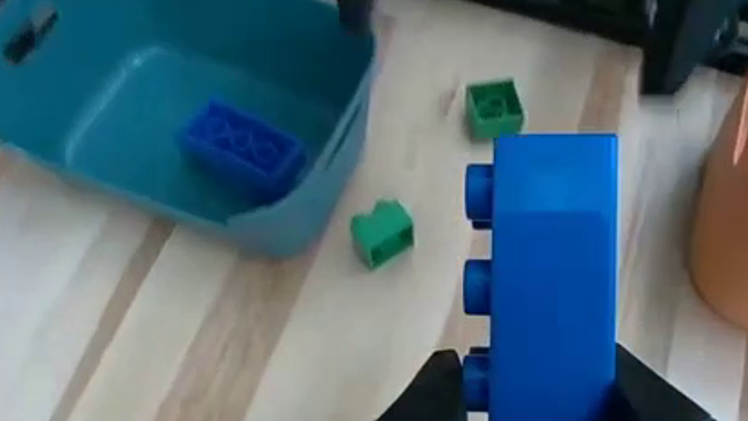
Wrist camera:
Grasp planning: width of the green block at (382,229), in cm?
3.5 cm.
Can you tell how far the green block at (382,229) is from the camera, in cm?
33.5 cm.
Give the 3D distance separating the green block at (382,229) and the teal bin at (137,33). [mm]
226 mm.
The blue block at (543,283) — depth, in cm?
9.4 cm.
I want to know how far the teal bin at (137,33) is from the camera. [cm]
39.2 cm.
